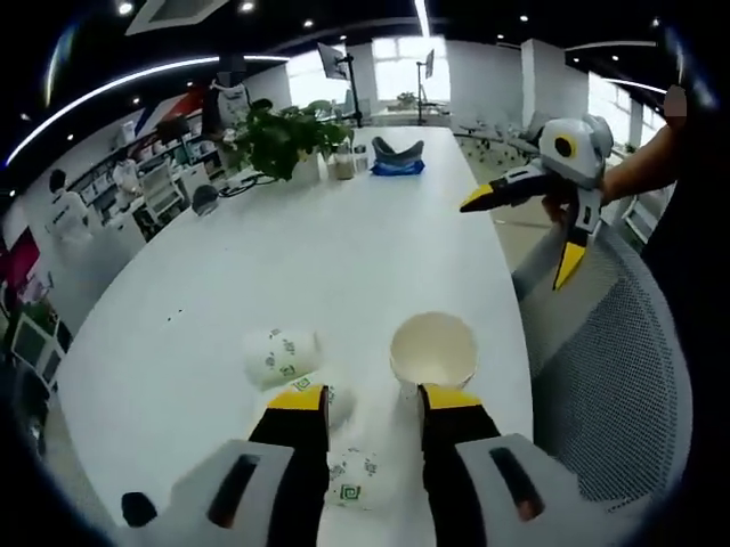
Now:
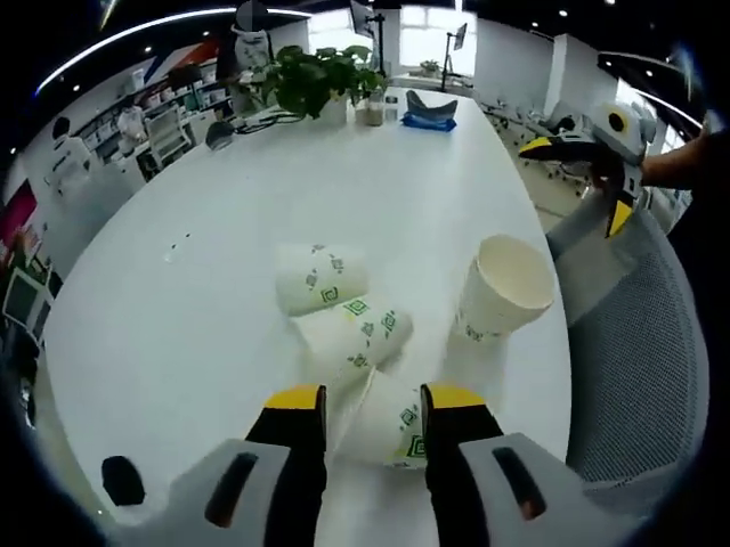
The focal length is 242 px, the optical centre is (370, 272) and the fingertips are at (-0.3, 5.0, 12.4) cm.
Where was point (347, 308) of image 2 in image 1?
[295, 385]
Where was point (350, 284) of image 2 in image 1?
[303, 362]
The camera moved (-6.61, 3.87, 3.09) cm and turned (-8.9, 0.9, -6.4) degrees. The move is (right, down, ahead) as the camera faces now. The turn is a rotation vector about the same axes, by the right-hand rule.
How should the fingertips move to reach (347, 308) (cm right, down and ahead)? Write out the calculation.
Same point in image 1: (295, 385)
Lens distortion: too large to triangulate
Depth by eye ≈ 18.3 cm
Right of the camera = (x − centre x) × depth / focal length = (347 − 370) × 18.3 / 242 = -1.7 cm
Down from the camera = (y − centre y) × depth / focal length = (308 − 272) × 18.3 / 242 = 2.7 cm
Offset = (right, down, depth) − fingertips = (-1.7, 2.7, 18.3) − (-0.3, 5.0, 12.4) = (-1.4, -2.3, 5.9) cm
Between the fingers? no
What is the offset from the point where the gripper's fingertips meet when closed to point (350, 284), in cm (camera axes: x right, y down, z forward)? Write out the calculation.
Same point in image 1: (303, 362)
Lens distortion: too large to triangulate
Depth by eye ≈ 22.0 cm
Right of the camera = (x − centre x) × depth / focal length = (350 − 370) × 22.0 / 242 = -1.8 cm
Down from the camera = (y − centre y) × depth / focal length = (284 − 272) × 22.0 / 242 = 1.1 cm
Offset = (right, down, depth) − fingertips = (-1.8, 1.1, 22.0) − (-0.3, 5.0, 12.4) = (-1.5, -3.9, 9.6) cm
Between the fingers? no
